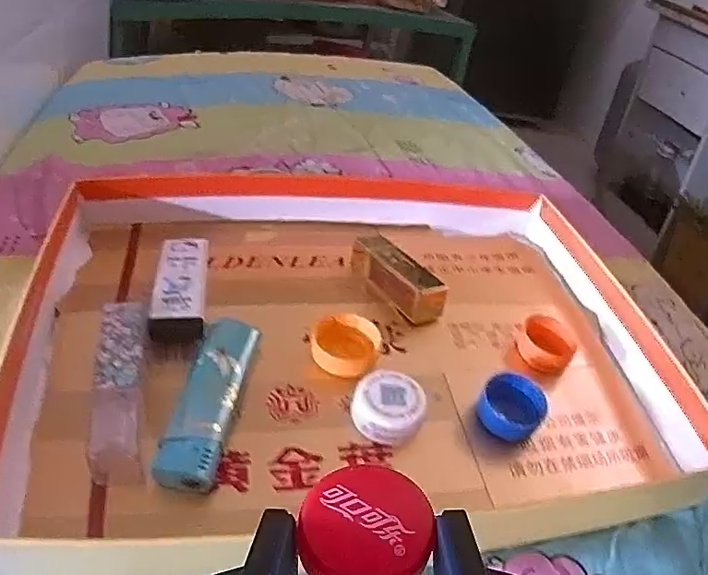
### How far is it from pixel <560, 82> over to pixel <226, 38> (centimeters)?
around 147 cm

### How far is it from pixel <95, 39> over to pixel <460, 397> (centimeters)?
around 94 cm

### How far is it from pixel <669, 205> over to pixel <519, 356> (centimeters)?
around 149 cm

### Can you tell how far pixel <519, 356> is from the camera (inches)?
around 11 in

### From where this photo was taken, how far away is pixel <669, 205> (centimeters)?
around 147 cm

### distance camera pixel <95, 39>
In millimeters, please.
around 866 mm

